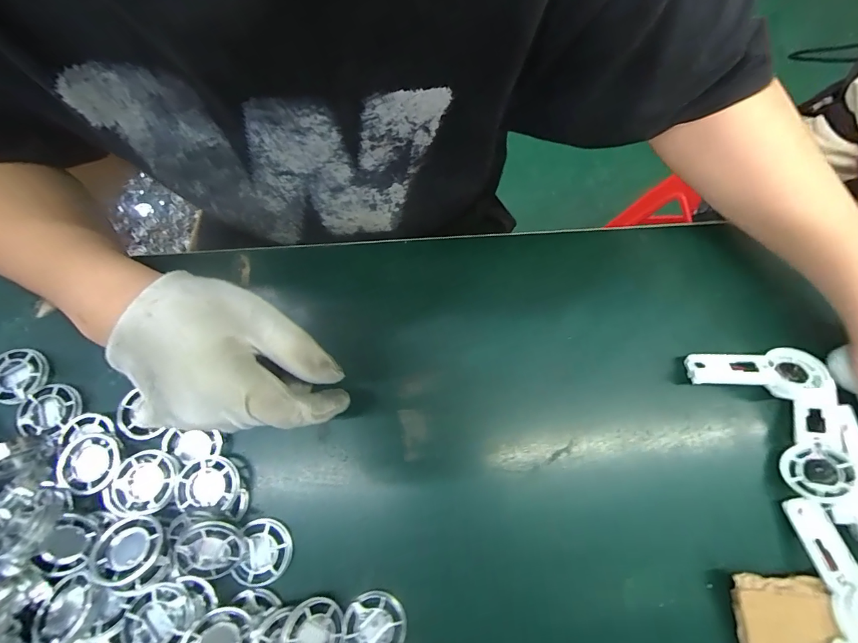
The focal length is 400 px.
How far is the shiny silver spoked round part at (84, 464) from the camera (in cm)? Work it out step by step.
Endpoints: (56, 463), (121, 463)
Actual size ≈ 4.4 cm
Size in pixels = 121 - 56 = 65 px
Depth = focal length × actual size / size in pixels = 400 × 4.4 / 65 = 27.1 cm
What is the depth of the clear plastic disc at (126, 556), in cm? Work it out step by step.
Endpoints: (92, 552), (163, 551)
Actual size ≈ 4.5 cm
Size in pixels = √((163 - 92)² + (552 - 551)²) = 71 px
Depth = focal length × actual size / size in pixels = 400 × 4.5 / 71 = 25.4 cm
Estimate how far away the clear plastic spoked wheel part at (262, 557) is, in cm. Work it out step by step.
Endpoints: (262, 518), (262, 586)
Actual size ≈ 4.5 cm
Size in pixels = 586 - 518 = 68 px
Depth = focal length × actual size / size in pixels = 400 × 4.5 / 68 = 26.5 cm
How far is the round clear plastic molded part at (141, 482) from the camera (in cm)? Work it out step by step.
Endpoints: (104, 490), (174, 490)
Actual size ≈ 4.7 cm
Size in pixels = 174 - 104 = 70 px
Depth = focal length × actual size / size in pixels = 400 × 4.7 / 70 = 26.9 cm
